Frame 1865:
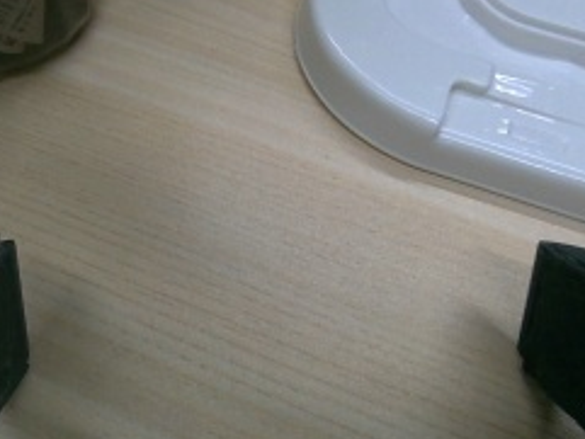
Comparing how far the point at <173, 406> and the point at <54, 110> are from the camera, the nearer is the point at <173, 406>.
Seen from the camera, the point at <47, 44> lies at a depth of 11.9 centimeters.
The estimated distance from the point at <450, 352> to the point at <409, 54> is 6.3 centimeters.
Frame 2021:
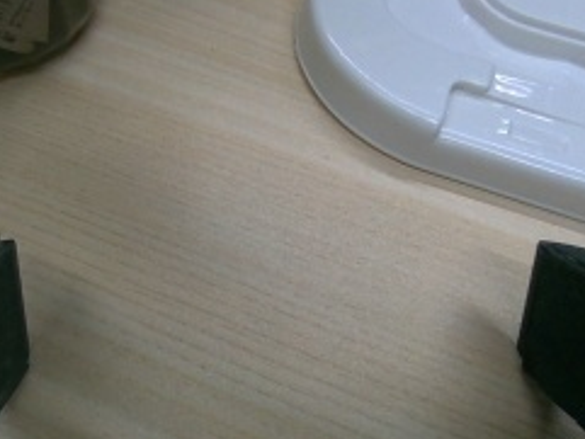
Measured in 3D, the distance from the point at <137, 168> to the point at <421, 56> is 6.7 centimeters.
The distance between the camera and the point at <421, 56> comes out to 11.9 centimeters.
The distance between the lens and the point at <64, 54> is 12.6 centimeters.
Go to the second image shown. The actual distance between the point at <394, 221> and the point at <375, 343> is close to 2.7 centimeters.
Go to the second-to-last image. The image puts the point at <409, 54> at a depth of 11.9 centimeters.
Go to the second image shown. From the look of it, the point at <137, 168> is 11.3 centimeters from the camera.
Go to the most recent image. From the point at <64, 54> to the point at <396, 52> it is 8.0 centimeters.
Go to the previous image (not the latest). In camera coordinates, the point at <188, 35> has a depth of 13.3 centimeters.
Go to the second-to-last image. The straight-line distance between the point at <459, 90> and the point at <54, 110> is 9.1 centimeters.
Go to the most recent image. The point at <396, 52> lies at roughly 11.9 centimeters from the camera.
